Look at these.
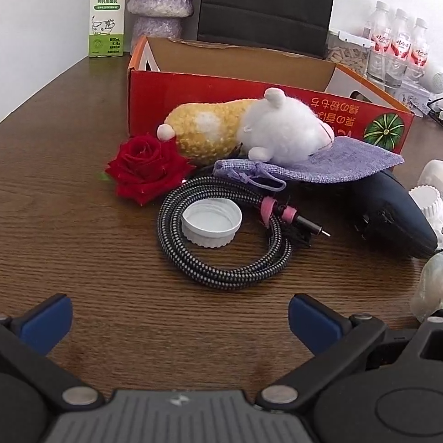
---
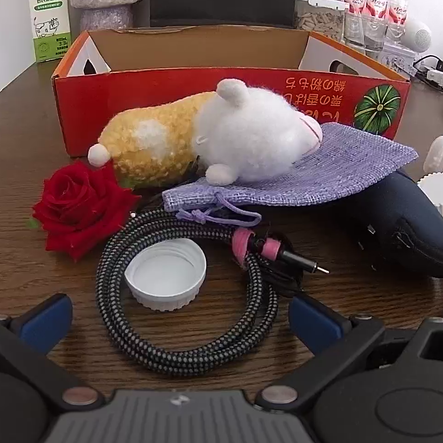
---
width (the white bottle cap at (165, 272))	0.042 metres
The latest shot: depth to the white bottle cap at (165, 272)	0.166 metres
